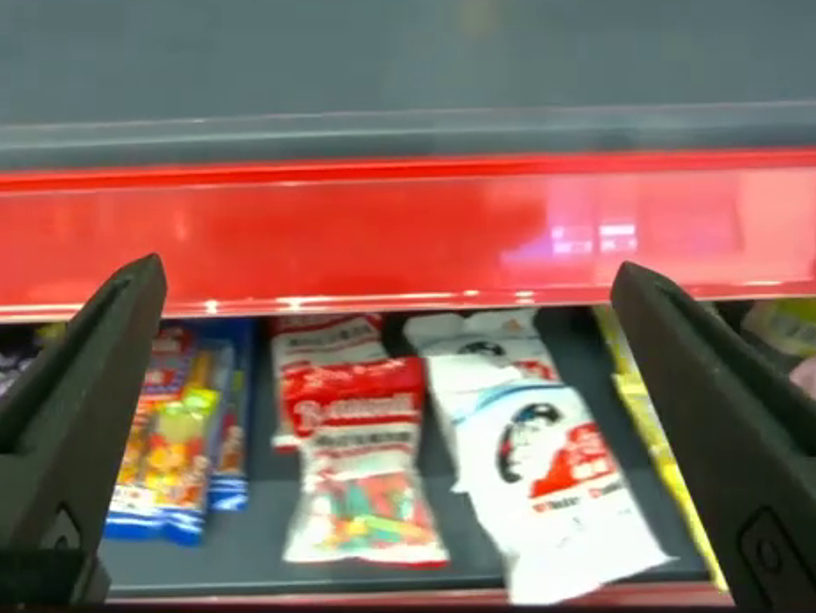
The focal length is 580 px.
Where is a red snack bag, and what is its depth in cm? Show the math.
Pixel: (363, 518)
Endpoints: (362, 364), (366, 561)
Size in the image = √((366 - 362)² + (561 - 364)²) = 197 px
Real size ≈ 16.4 cm
Distance = focal length · real size / size in the image = 580 · 16.4 / 197 = 48.3 cm
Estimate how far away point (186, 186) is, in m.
0.14
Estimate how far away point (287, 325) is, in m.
0.59
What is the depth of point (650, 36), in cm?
17.4
